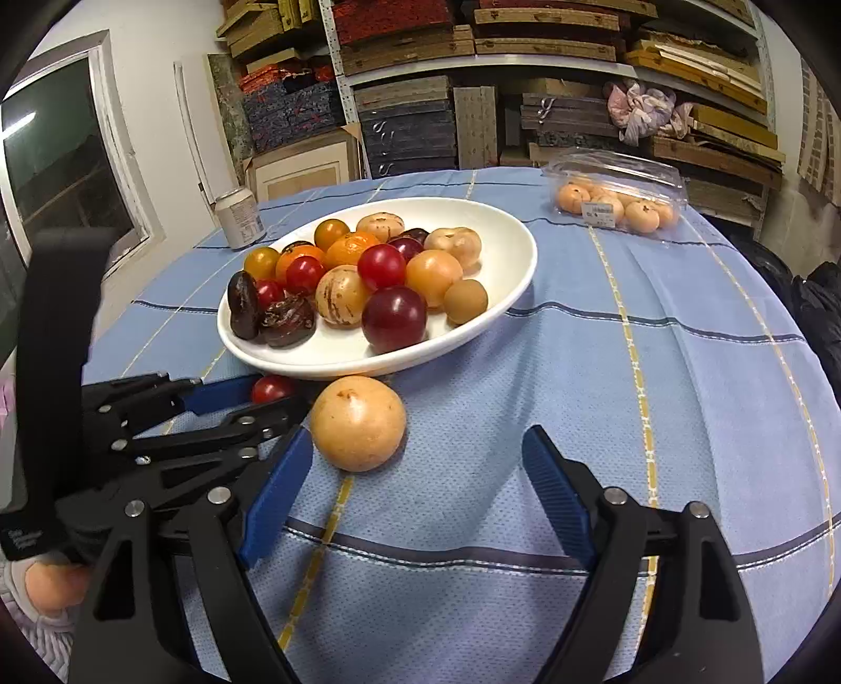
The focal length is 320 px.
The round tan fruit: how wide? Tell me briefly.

Probably around 0.045 metres.

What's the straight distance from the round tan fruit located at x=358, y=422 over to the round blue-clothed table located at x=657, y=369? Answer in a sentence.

My estimate is 0.177 metres.

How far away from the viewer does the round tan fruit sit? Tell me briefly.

Close to 0.133 metres.

